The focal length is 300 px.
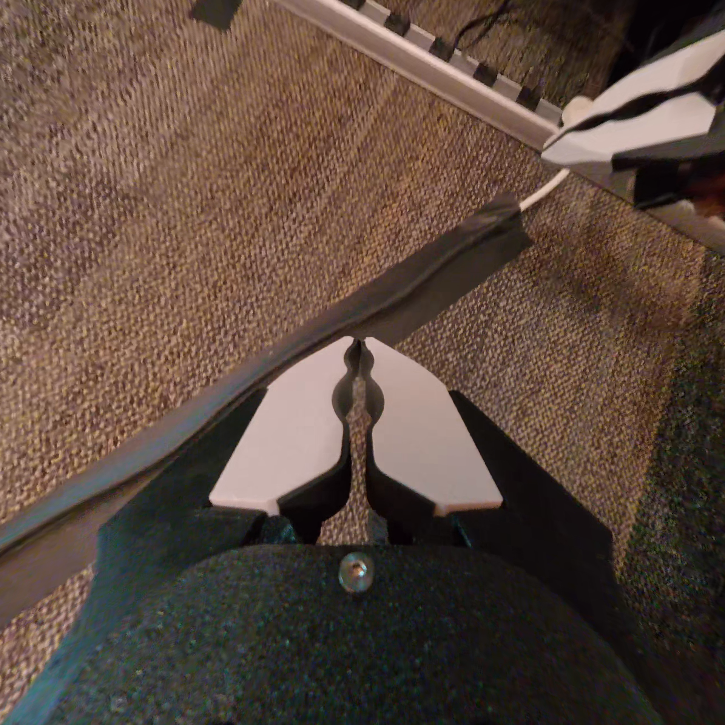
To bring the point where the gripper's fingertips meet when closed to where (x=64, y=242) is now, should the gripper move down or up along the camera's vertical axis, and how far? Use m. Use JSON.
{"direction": "up", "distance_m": 0.116}

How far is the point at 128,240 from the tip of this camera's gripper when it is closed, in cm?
33.5

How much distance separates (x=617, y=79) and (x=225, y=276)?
2.111 ft

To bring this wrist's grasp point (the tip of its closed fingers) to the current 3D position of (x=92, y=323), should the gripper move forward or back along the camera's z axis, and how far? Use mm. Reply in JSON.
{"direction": "forward", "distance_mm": 166}

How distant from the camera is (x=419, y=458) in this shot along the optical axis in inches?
2.88

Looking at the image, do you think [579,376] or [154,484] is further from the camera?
[579,376]

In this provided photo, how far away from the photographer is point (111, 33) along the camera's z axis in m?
0.362

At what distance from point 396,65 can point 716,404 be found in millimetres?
615

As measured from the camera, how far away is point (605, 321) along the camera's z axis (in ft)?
1.301

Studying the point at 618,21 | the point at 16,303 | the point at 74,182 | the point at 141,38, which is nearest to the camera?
the point at 16,303

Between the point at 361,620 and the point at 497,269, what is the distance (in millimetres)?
414

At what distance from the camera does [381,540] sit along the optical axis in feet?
1.042

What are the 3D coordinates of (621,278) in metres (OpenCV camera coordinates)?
(0.350, -0.114, 0.411)

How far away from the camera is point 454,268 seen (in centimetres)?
37.4

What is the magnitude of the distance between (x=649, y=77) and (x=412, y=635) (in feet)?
0.998

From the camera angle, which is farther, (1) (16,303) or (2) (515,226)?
(2) (515,226)

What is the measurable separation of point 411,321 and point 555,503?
1.001 feet

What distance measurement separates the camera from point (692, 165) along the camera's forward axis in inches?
6.50

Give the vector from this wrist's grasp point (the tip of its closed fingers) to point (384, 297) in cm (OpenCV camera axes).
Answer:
(2.7, -6.7, 21.3)

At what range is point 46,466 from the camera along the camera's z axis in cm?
28.5

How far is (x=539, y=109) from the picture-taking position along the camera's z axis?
0.394 meters

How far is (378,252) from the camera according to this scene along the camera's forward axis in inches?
14.50

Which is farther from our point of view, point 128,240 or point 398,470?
point 128,240

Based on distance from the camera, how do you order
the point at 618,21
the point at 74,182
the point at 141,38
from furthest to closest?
the point at 618,21
the point at 141,38
the point at 74,182

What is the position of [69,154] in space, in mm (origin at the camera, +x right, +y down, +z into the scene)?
(-321, -227, 333)

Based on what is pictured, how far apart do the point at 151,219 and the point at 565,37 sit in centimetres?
65.5

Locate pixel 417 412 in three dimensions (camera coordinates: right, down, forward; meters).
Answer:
(0.016, 0.014, 0.087)
